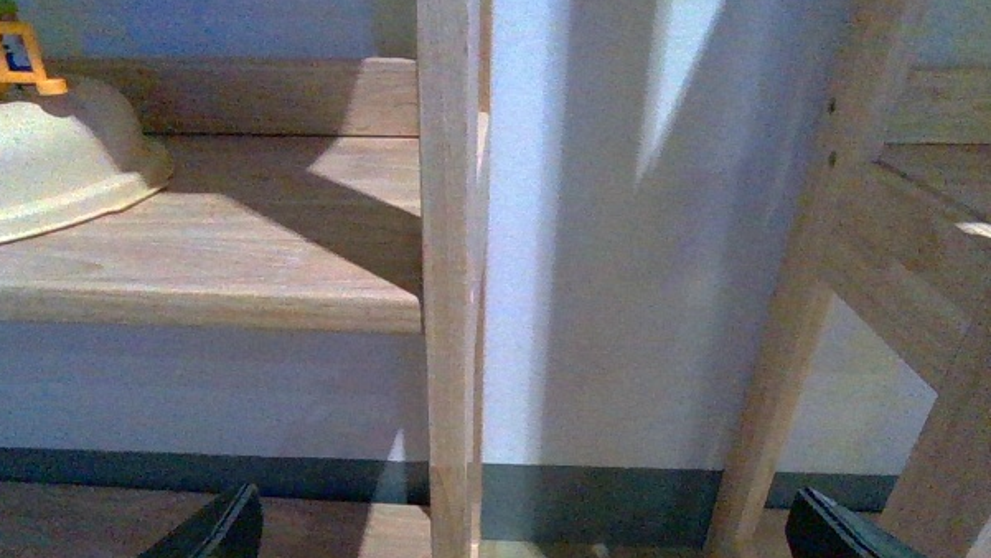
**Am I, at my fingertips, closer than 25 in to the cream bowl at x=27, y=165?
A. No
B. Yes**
B. Yes

